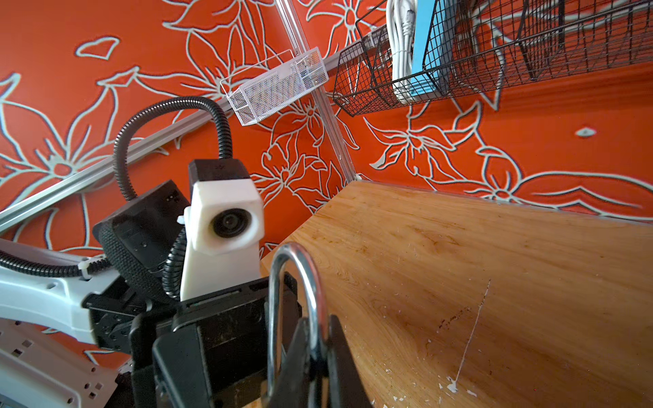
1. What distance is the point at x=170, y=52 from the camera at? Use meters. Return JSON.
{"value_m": 0.58}
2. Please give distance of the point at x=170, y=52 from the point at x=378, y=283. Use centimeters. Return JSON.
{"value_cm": 72}
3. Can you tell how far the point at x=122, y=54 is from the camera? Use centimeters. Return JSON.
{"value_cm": 53}
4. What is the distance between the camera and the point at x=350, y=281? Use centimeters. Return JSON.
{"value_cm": 51}
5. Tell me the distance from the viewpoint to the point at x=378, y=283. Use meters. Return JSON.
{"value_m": 0.47}
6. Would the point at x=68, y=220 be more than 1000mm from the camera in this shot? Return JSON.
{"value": false}
